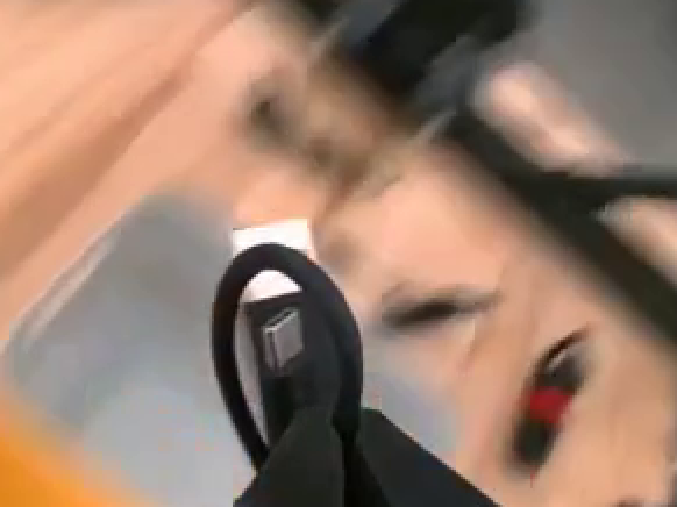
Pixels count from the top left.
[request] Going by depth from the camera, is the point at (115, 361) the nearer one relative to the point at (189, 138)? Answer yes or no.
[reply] Yes
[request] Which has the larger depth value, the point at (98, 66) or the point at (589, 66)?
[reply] point at (589, 66)
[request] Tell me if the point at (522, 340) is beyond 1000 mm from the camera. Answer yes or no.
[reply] No
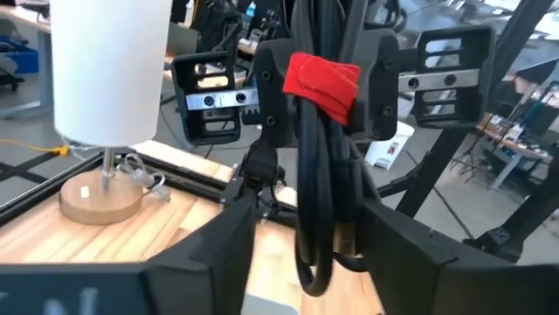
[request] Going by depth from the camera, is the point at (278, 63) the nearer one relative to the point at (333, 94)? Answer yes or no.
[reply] No
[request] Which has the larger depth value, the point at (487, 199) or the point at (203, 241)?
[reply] point at (487, 199)
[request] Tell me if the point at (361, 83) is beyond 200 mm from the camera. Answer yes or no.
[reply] No
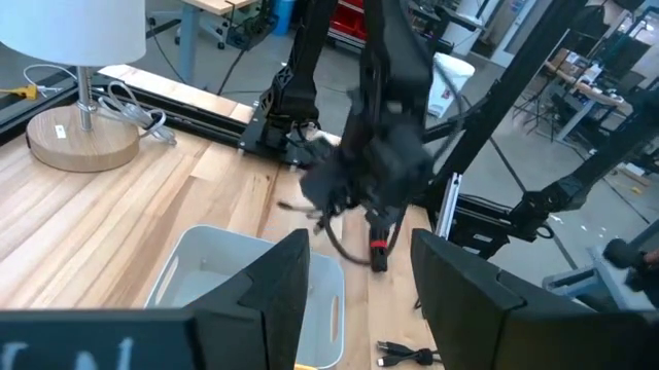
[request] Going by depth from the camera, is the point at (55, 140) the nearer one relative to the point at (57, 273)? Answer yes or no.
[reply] No
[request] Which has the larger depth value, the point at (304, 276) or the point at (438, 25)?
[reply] point at (438, 25)
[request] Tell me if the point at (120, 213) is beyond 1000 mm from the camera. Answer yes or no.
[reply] No
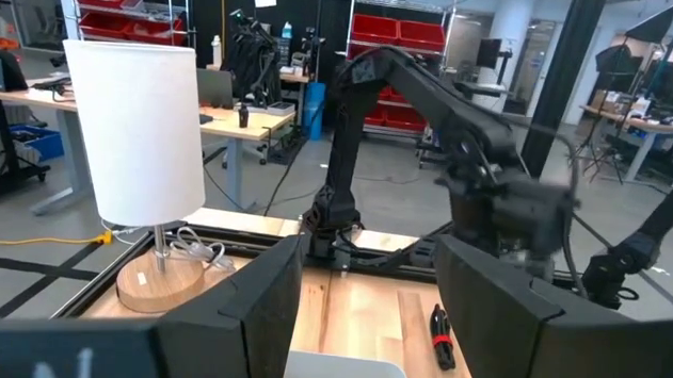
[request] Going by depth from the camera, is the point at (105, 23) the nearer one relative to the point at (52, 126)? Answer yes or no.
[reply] No
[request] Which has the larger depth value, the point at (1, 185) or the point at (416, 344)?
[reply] point at (1, 185)
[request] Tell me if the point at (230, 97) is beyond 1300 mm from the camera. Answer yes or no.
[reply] Yes
